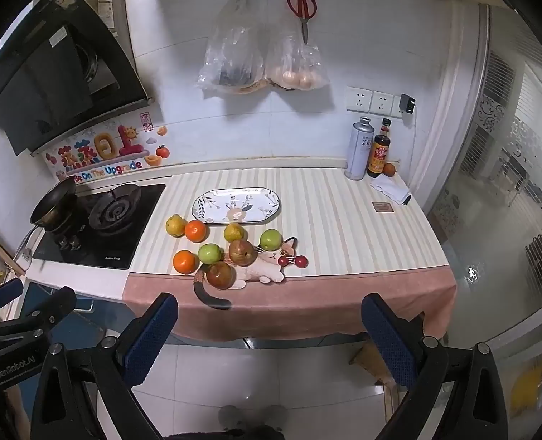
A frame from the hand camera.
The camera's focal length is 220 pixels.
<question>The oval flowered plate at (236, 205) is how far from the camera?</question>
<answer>71 cm from the camera.</answer>
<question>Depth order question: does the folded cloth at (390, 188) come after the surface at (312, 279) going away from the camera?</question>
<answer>yes</answer>
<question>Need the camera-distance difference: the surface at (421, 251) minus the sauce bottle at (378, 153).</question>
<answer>Roughly -17 cm.</answer>
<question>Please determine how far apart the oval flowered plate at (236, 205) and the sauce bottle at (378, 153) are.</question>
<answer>Roughly 55 cm in a straight line.</answer>
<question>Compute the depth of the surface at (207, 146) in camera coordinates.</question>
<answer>80 cm.</answer>
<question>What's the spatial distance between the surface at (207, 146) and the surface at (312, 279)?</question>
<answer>Approximately 62 cm.</answer>
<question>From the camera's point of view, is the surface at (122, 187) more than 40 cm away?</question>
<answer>yes</answer>
